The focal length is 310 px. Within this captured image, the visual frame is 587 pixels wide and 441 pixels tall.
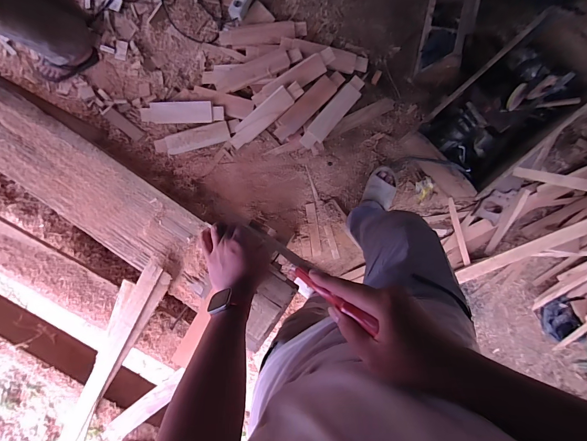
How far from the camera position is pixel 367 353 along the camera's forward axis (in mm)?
306

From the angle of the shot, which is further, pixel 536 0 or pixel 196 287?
pixel 536 0

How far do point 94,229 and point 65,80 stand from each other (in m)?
0.96

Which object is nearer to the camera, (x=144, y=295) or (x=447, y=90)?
(x=144, y=295)

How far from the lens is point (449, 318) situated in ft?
1.73

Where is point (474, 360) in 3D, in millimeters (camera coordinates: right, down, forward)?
(183, 141, 309)

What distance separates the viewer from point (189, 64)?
4.092 ft

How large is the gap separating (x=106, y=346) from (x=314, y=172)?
3.002 ft

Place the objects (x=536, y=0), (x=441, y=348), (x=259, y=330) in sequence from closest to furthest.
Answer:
(x=441, y=348)
(x=259, y=330)
(x=536, y=0)

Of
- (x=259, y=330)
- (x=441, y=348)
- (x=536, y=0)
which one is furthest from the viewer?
(x=536, y=0)

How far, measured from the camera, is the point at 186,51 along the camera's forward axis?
4.082 ft

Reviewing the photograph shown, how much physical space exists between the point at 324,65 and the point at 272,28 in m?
0.26

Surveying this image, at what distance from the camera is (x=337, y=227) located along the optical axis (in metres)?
1.29

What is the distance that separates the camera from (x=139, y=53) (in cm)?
122.4

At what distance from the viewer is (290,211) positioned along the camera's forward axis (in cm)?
125.2

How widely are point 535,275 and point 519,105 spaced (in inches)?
25.99

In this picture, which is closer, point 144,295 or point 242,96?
point 144,295

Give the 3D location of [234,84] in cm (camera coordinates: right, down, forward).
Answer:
(-22.7, -52.9, 120.4)

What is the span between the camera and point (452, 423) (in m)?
0.25

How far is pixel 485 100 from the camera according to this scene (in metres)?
1.03

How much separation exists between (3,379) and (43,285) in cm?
186.4

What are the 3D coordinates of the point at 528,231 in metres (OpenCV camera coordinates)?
(0.940, 0.042, 1.224)

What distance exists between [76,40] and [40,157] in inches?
32.22
